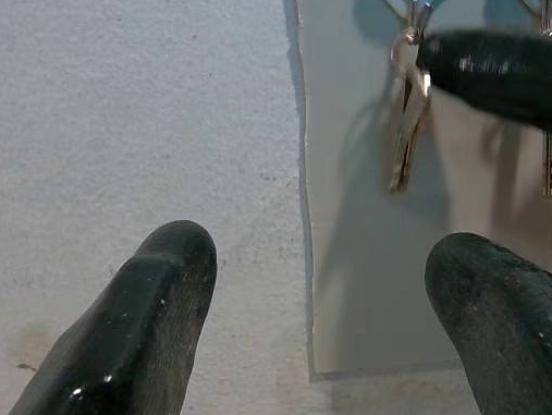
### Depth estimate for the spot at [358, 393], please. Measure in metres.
0.241 m

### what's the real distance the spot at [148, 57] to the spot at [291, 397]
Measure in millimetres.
187 mm

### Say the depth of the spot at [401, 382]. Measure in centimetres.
24.1 cm

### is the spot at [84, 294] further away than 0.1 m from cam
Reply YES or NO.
YES

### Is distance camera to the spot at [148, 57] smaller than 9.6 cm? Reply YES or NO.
NO

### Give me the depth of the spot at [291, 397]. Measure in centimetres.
24.0 cm

